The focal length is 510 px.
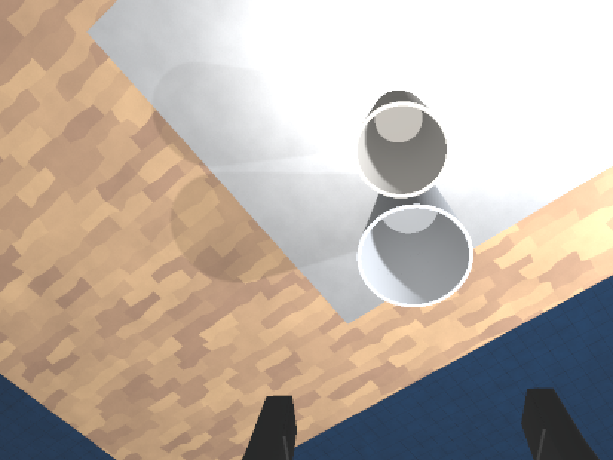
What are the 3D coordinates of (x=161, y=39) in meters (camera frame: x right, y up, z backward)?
(-0.120, 0.159, -0.465)

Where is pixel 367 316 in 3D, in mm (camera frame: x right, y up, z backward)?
(67, -95, -551)

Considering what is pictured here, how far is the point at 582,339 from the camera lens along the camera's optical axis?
151.8cm

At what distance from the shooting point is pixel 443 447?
178.0cm

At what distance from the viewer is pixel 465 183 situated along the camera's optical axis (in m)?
0.475

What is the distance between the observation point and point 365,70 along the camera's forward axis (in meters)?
0.449

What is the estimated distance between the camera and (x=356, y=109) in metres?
0.463

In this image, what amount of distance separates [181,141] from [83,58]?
0.335 ft

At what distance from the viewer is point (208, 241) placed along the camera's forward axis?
539 mm

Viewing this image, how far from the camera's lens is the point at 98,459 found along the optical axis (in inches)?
79.44

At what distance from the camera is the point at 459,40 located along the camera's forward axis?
42.8 centimetres
